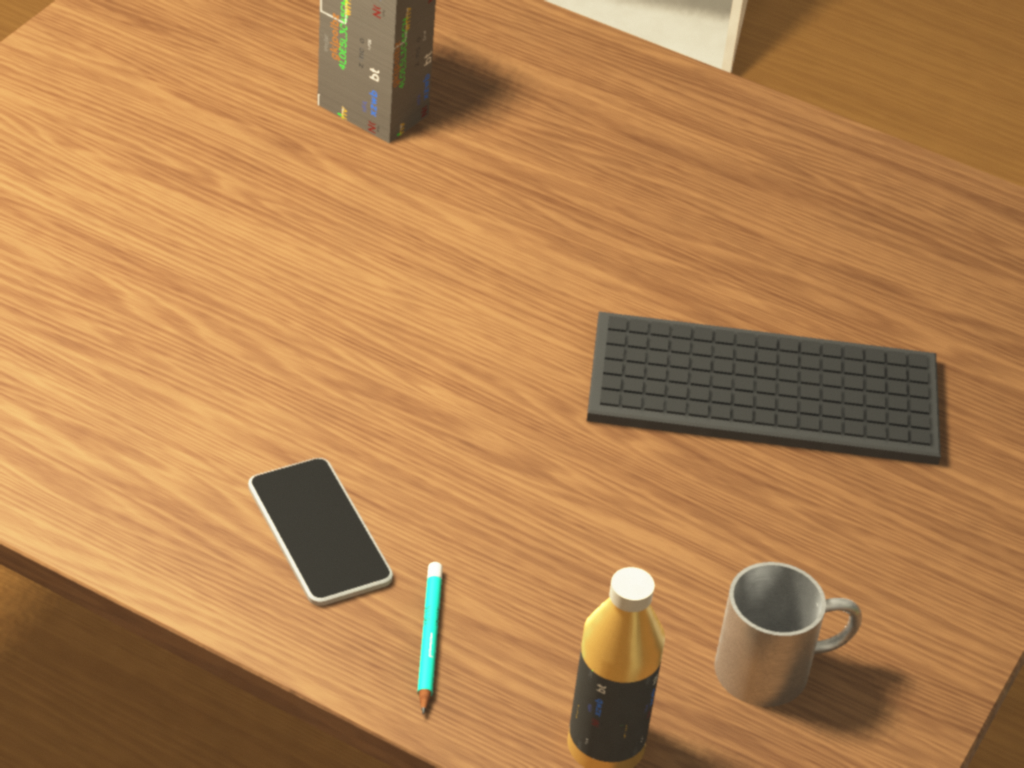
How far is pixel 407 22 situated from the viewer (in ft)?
7.232

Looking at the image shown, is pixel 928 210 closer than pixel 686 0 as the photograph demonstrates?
Yes

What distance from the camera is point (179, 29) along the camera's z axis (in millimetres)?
2392

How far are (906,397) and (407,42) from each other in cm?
57.2

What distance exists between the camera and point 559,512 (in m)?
1.952

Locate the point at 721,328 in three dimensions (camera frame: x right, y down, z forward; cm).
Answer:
(18.5, -4.9, 210.9)

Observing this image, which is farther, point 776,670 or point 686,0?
point 686,0

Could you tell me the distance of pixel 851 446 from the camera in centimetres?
201.8

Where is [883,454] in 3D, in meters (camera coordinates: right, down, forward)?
(0.315, 0.060, 2.020)

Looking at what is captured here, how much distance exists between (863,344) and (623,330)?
0.701 ft

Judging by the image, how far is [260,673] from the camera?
1808 millimetres

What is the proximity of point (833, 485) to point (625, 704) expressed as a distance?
1.232 feet

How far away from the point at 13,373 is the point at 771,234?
2.329ft

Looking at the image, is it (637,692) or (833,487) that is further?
(833,487)

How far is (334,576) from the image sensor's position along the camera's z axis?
1.873 meters

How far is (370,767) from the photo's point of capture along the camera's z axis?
2727mm

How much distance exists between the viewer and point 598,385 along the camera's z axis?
2.044m
